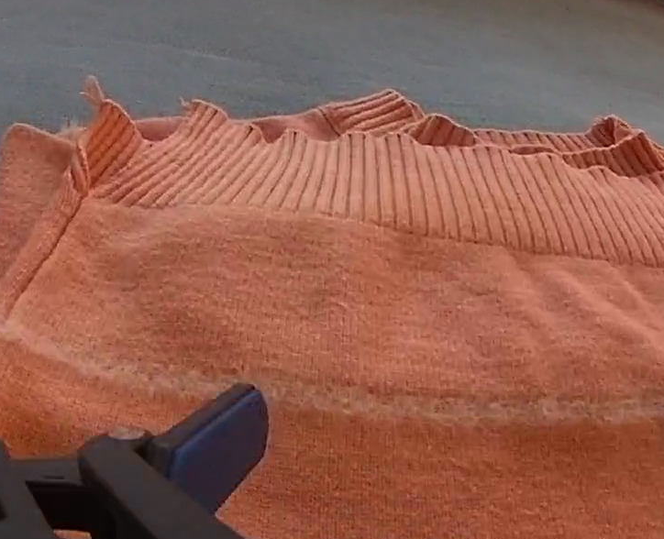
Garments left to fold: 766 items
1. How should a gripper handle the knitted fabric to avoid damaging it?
Grip a thick fold gently and lift slowly so the knit doesn't snag or stretch.
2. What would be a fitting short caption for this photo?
Orange knitwear on a grey-blue surface
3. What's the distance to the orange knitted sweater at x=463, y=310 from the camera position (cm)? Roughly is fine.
24cm
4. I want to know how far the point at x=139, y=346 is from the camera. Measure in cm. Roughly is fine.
21cm
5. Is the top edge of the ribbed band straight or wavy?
The top edge of the ribbed band is wavy.
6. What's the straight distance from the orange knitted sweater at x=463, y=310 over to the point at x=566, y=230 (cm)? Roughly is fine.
8cm
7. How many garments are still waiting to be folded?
766 items
